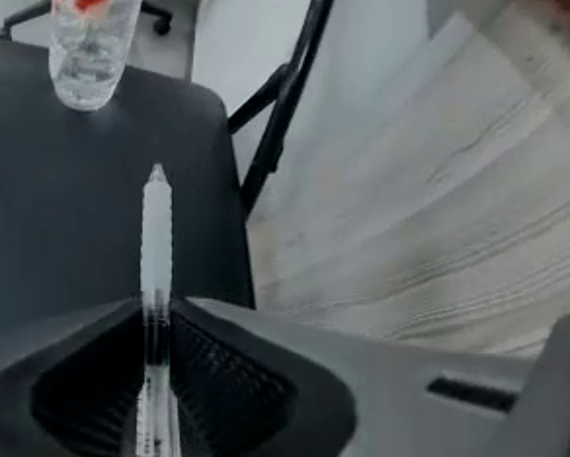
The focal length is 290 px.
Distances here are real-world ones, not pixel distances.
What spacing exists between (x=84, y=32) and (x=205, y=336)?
21.7 centimetres

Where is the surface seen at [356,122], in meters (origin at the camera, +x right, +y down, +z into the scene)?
(0.089, -0.120, 0.351)

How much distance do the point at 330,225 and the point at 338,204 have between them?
0.027m

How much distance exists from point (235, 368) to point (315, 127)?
372 millimetres

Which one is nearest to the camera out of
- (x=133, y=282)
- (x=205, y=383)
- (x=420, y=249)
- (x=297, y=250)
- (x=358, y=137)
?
(x=205, y=383)

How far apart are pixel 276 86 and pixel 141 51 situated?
90.8 cm

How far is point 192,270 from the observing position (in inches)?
8.98

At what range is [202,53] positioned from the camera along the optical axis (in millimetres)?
920

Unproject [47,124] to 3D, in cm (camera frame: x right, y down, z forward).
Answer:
(-20.2, -8.8, 18.7)

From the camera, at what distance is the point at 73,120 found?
0.671 ft

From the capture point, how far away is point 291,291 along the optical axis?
41.8 centimetres

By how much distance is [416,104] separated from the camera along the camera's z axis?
289 mm

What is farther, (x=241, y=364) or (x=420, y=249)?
(x=420, y=249)

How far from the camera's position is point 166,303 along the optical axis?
10.1 cm

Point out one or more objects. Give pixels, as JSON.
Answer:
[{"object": "pen", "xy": [155, 254]}]

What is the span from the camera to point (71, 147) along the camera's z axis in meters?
0.195

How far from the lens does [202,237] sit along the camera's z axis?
24.6 cm

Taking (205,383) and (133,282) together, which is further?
(133,282)
